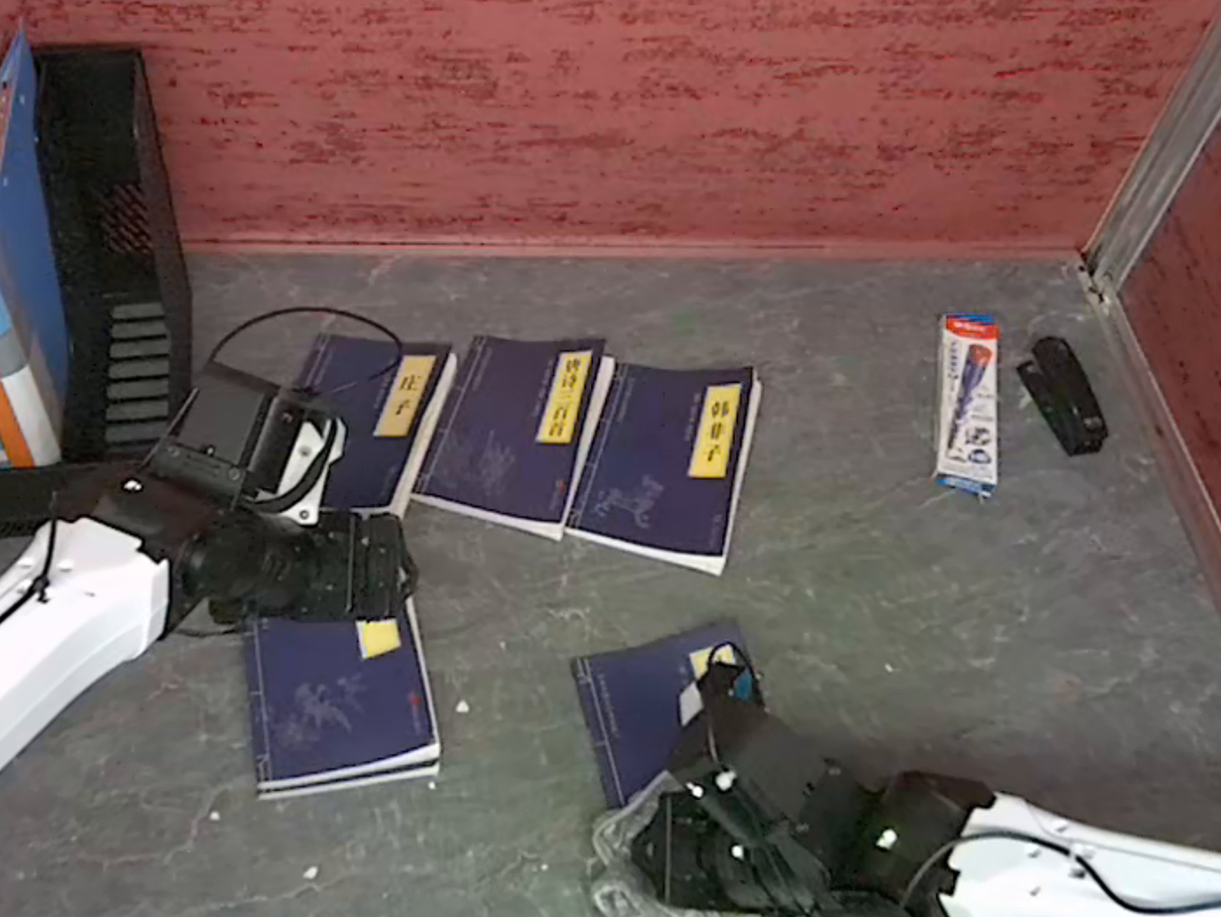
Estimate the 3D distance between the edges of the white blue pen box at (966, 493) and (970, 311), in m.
0.187
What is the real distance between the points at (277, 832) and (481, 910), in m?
0.152
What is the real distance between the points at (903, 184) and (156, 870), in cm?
87.6
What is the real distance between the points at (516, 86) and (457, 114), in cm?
6.0
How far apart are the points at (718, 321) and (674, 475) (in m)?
0.193
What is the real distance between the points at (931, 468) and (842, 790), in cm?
47.3
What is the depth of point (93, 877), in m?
0.864
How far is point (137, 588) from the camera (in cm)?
58.2
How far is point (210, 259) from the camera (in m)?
1.229
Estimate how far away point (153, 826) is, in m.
0.887
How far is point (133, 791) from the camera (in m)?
0.899
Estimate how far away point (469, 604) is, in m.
0.997
